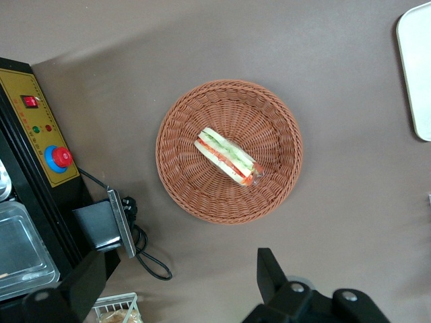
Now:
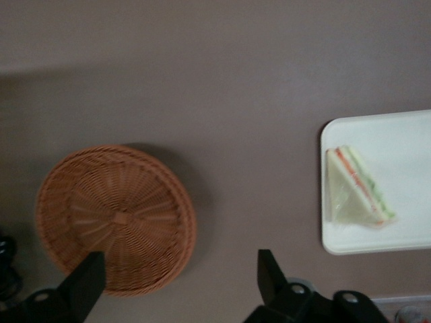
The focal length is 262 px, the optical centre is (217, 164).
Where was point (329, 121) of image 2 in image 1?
[402, 14]
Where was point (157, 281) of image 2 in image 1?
[273, 201]
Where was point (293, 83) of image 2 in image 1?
out of view
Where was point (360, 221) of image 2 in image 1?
out of view
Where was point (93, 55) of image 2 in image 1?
[176, 11]
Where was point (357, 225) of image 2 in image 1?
out of view
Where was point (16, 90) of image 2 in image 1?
[114, 61]
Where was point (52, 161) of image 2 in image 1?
[155, 118]
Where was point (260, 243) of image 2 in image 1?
[356, 148]
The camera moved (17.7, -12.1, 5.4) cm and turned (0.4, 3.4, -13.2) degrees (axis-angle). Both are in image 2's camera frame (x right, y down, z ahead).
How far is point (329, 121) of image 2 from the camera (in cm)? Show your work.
Match in image 1: (402, 14)
Lens distortion: small
With the camera's turn undone = (402, 14) rotated by (-0.4, -3.4, 13.2) degrees = (406, 65)
Disparity in x = 406 - 329 = 77 px
Pixels from centre = 406 - 217 = 189 px
Depth = (focal length * move right - pixels from centre * move ahead) / disparity = (262 * 17.7 - 189 * 5.4) / 77 = (4637.4 - 1020.6) / 77 = 3616.8 / 77 = 47.0 cm
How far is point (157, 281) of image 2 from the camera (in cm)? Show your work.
Match in image 1: (273, 201)
Lens distortion: small
With the camera's turn undone = (273, 201) rotated by (-0.4, -3.4, 13.2) degrees = (247, 212)
Disparity in x = 247 - 157 = 90 px
Pixels from centre = 247 - 217 = 30 px
Depth = (focal length * move right - pixels from centre * move ahead) / disparity = (262 * 17.7 - 30 * 5.4) / 90 = (4637.4 - 162) / 90 = 4475.4 / 90 = 49.7 cm
